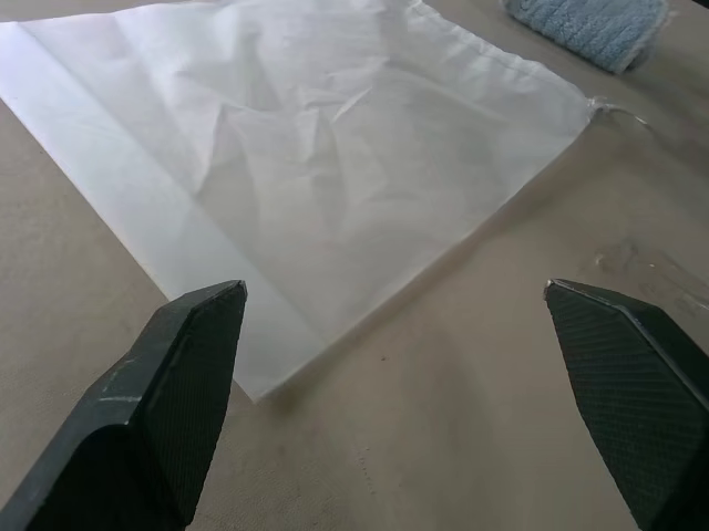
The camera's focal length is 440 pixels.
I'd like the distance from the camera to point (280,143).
roughly 180 millimetres
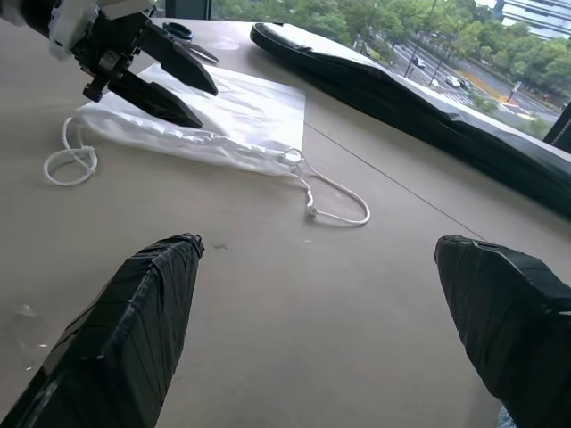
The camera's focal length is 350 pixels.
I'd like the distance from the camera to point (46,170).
roughly 248 millimetres
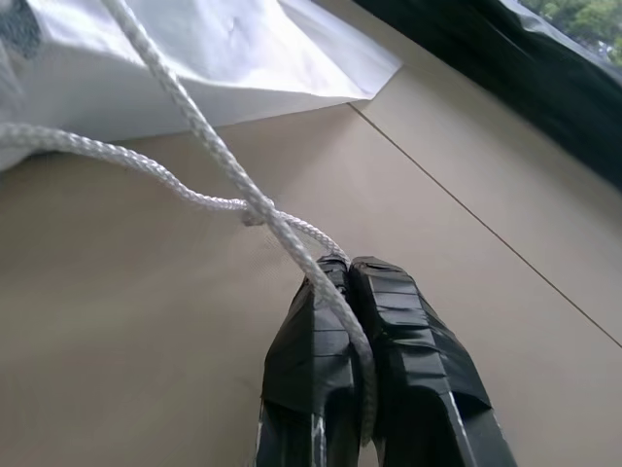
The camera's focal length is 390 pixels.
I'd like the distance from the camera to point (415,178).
roughly 179 millimetres
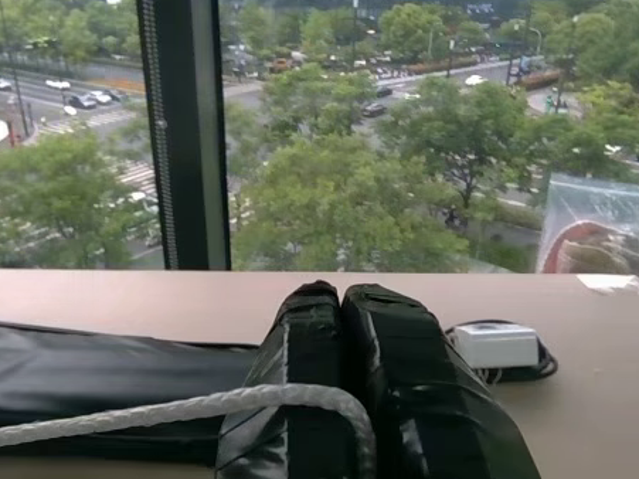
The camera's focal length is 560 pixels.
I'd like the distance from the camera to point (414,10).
roughly 931 millimetres
